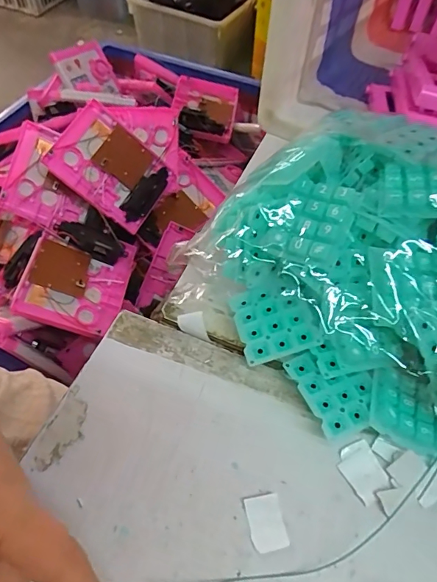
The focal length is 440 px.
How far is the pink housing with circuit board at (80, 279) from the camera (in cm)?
60.9
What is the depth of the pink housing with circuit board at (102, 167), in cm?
64.8
